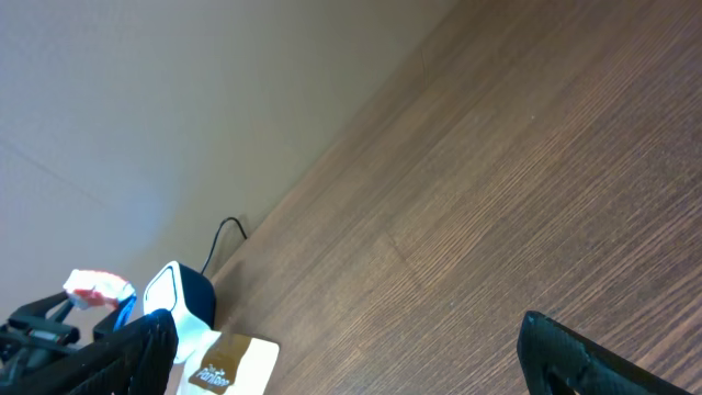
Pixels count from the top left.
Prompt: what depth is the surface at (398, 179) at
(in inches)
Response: About 16.0 in

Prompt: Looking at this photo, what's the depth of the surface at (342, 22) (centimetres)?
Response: About 55.8 cm

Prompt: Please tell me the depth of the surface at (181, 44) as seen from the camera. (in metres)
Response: About 0.510 m

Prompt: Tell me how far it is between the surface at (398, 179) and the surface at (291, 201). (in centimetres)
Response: About 24.5 cm

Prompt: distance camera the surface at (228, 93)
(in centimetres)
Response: About 55.1 cm

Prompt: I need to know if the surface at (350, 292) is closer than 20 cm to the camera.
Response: No

